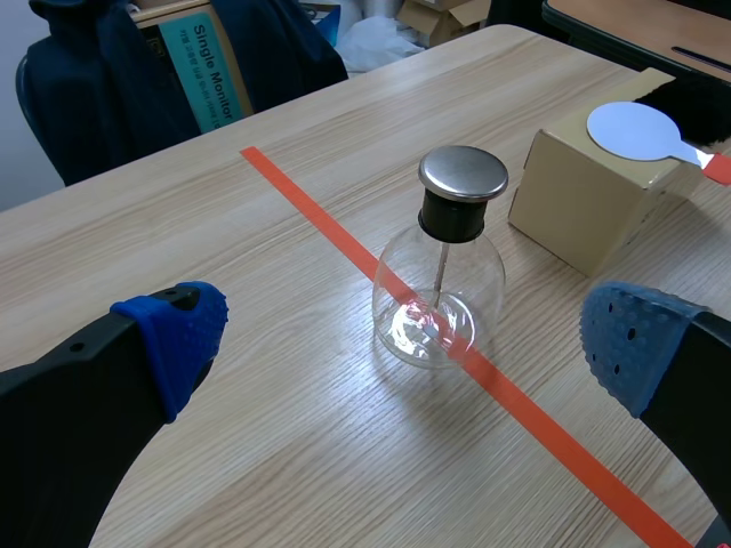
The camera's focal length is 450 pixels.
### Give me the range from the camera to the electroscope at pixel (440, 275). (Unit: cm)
27.9 cm

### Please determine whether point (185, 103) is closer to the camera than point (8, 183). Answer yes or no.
yes

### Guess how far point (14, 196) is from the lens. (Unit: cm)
116.0 cm

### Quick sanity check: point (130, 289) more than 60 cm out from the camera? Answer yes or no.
no

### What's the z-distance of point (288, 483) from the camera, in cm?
28.8 cm

